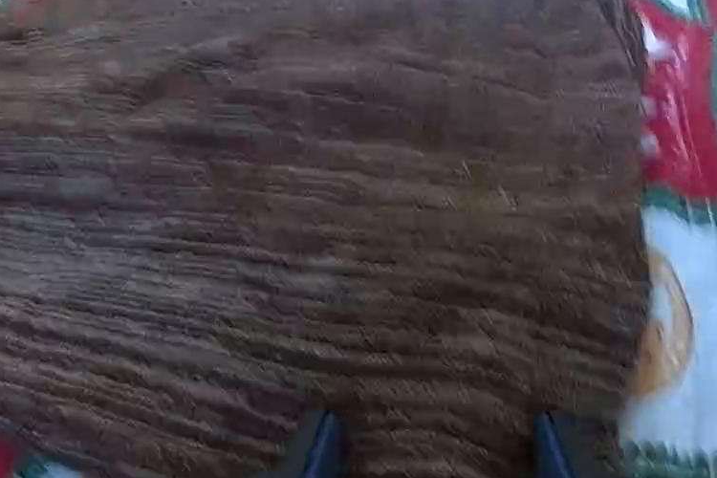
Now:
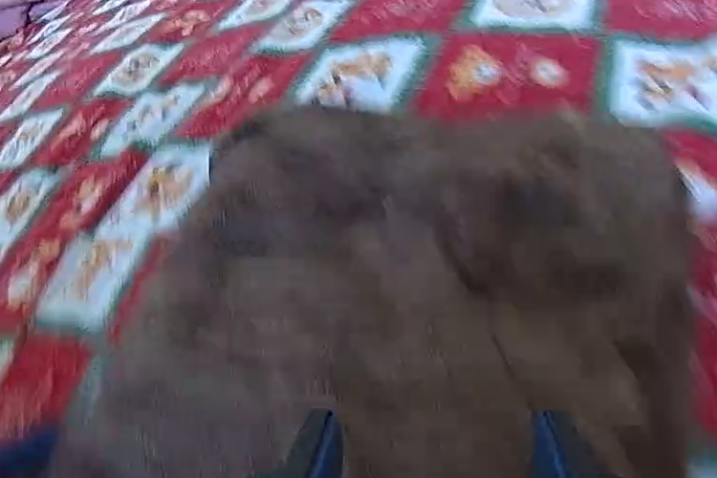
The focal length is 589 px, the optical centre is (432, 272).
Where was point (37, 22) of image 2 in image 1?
out of view
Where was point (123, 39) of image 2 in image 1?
out of view
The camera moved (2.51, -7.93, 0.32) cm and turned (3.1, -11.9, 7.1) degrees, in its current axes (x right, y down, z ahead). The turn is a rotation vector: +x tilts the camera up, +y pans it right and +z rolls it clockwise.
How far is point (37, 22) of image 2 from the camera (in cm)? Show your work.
Same point in image 1: out of view, so can't triangulate
Estimated depth ≈ 87.7 cm
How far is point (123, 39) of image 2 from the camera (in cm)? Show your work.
Same point in image 1: out of view, so can't triangulate
Estimated depth ≈ 56.4 cm
